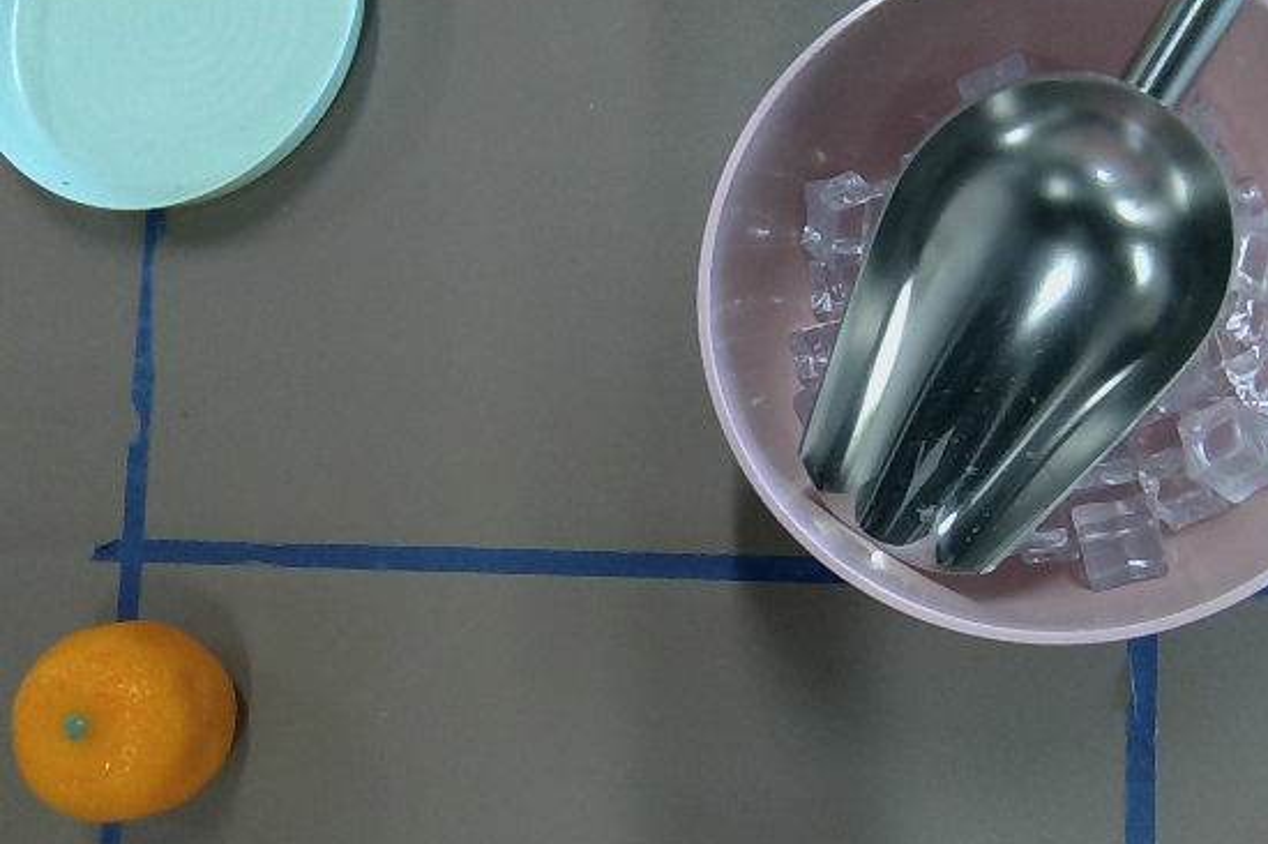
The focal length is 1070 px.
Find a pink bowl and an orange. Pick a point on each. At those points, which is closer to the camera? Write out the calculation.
Pink bowl: pixel (868, 88), depth ≈ 33.9 cm
Orange: pixel (125, 706), depth ≈ 38.2 cm
Comparison: 33.9 < 38.2
Closer to the camera: pink bowl
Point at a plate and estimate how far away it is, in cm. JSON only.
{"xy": [155, 84], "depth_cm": 45.2}
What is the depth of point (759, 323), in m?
0.347
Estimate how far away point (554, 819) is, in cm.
40.9
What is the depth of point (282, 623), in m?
0.431
